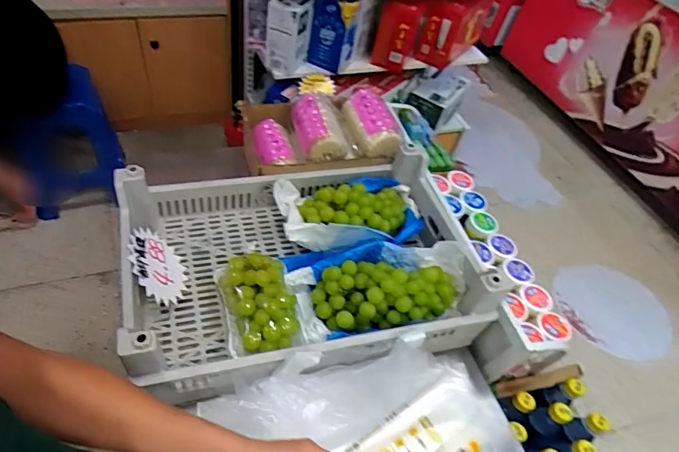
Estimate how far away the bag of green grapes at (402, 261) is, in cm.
71.5
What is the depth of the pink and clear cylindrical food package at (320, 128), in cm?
88.9
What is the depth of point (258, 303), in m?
0.65
